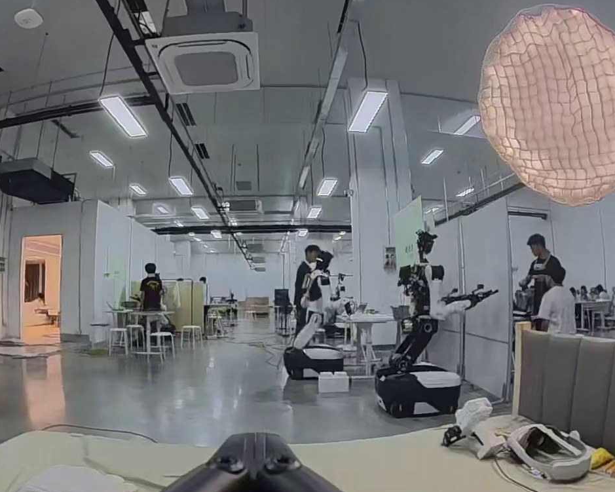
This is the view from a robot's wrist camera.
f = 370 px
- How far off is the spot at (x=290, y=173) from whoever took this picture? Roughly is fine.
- Somewhere near 879 centimetres.
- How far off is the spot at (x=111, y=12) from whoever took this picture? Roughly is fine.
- Somewhere near 272 centimetres.
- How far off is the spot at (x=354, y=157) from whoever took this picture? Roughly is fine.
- Somewhere near 688 centimetres.
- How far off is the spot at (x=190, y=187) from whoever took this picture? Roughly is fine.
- Somewhere near 779 centimetres.
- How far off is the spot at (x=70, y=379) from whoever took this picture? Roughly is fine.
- Somewhere near 357 centimetres.
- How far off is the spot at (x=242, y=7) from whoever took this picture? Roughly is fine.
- Somewhere near 480 centimetres.
